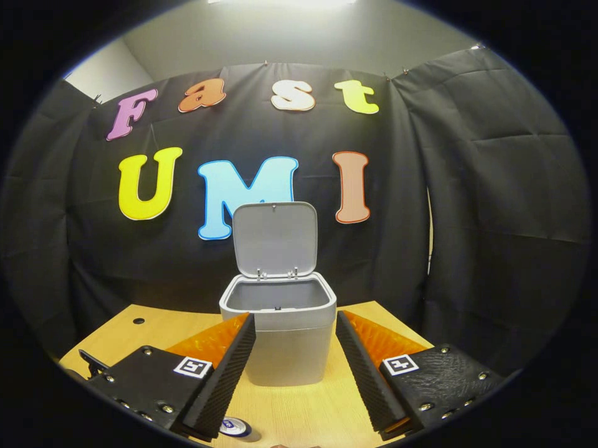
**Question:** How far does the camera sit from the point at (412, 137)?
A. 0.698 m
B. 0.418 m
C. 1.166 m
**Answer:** A.

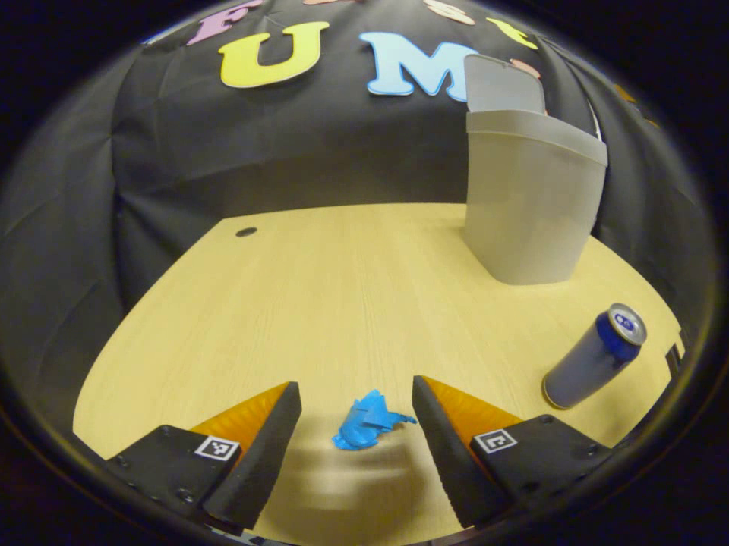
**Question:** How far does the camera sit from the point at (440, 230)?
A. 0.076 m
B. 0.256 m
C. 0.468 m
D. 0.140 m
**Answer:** C.

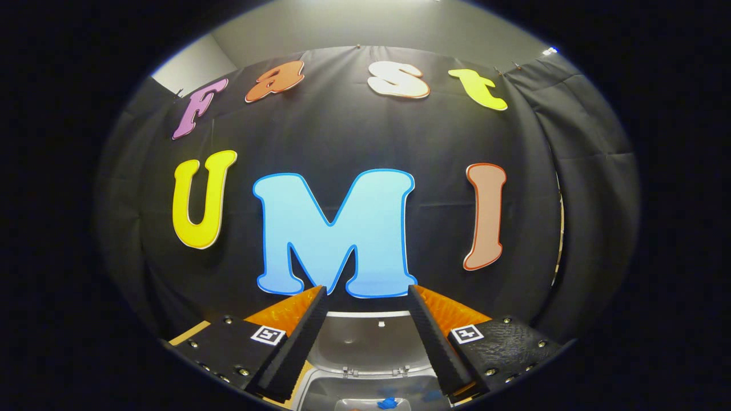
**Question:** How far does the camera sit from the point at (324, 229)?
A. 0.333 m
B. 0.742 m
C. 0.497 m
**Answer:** A.

